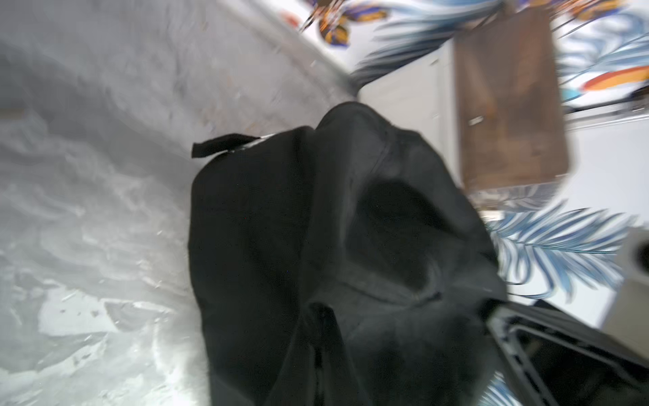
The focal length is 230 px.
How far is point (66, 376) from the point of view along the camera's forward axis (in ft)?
0.383

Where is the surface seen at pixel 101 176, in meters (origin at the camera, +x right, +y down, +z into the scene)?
(-0.126, -0.008, 0.132)

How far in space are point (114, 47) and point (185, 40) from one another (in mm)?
47

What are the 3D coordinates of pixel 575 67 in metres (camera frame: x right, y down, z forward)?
(0.407, -0.184, 0.359)

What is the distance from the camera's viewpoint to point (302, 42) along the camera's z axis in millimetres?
286

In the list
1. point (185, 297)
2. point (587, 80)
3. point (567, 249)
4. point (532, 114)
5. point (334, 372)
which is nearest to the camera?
point (334, 372)

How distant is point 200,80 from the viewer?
0.177m

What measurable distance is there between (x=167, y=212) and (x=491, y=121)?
0.987 feet

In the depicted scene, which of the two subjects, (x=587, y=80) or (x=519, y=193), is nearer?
(x=519, y=193)

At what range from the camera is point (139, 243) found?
14.3cm

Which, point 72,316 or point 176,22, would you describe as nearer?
point 72,316

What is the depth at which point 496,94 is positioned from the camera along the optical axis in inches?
9.16

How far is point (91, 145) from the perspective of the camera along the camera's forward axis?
129 mm

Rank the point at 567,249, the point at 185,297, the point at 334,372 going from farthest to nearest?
the point at 567,249, the point at 185,297, the point at 334,372

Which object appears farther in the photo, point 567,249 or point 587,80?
point 567,249

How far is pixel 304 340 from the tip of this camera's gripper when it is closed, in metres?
0.021

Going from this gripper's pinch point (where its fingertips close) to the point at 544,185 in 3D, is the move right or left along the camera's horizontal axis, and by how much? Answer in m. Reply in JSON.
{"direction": "right", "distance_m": 0.205}

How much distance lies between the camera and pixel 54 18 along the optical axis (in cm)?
12.1

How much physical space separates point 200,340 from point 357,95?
350 millimetres

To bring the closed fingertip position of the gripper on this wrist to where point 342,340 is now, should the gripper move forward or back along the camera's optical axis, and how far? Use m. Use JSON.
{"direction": "back", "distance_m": 0.022}

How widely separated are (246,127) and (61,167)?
11.9cm

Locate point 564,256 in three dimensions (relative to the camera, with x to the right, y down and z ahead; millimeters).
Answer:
(525, 129, 486)

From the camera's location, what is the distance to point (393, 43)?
1.044ft

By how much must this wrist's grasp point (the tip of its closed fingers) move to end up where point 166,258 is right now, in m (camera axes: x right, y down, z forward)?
(-0.103, -0.008, 0.058)

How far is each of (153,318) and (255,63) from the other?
209mm

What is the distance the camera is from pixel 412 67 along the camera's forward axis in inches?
11.49

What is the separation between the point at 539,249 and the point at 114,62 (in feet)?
2.471
